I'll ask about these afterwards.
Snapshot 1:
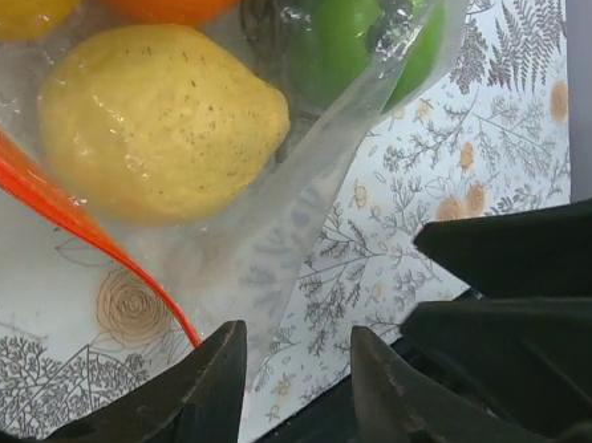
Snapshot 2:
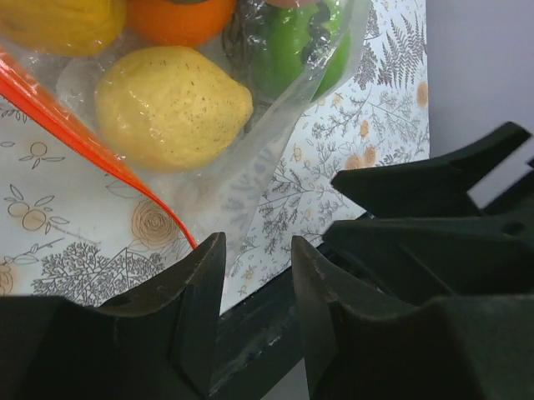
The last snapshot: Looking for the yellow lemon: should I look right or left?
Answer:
left
